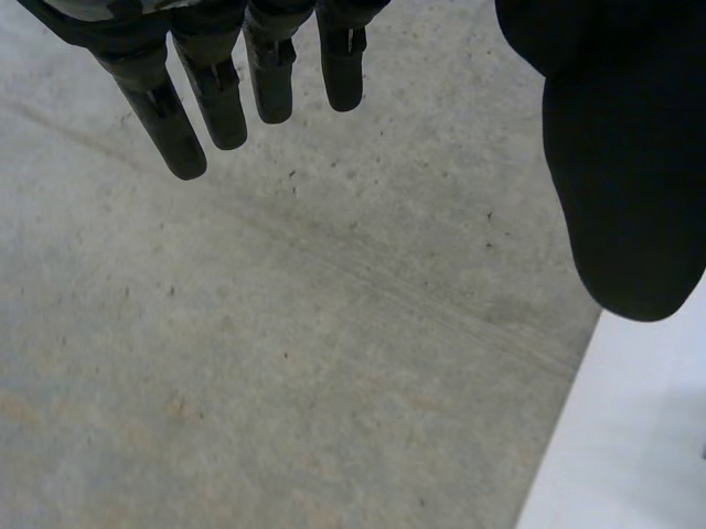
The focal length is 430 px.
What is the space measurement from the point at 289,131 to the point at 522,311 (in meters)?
0.385

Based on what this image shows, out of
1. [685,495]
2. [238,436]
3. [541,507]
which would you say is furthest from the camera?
[238,436]

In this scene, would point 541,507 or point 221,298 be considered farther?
point 221,298

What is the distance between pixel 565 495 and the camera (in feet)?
1.322

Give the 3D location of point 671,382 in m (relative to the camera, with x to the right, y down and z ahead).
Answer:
(0.244, 0.088, 0.330)

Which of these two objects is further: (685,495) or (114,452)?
(114,452)

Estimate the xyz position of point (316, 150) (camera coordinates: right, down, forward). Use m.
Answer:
(-0.051, -0.160, 0.586)

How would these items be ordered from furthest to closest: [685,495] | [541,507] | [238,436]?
1. [238,436]
2. [541,507]
3. [685,495]

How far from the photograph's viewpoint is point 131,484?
0.506 metres

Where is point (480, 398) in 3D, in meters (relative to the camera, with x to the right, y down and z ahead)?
(0.148, 0.153, 0.506)

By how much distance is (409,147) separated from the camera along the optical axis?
0.579m

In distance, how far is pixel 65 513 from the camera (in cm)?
50.4

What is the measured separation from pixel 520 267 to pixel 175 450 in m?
0.472

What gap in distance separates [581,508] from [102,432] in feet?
1.720

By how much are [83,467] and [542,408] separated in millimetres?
548

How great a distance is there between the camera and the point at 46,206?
0.589 meters

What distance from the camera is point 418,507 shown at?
0.484 m

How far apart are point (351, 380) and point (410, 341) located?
0.282ft

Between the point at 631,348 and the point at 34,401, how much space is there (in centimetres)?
68.0

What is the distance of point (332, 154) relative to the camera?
0.583m

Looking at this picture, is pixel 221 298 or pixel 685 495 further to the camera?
pixel 221 298

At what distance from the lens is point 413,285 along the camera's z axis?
0.539 metres

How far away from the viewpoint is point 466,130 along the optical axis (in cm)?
58.0
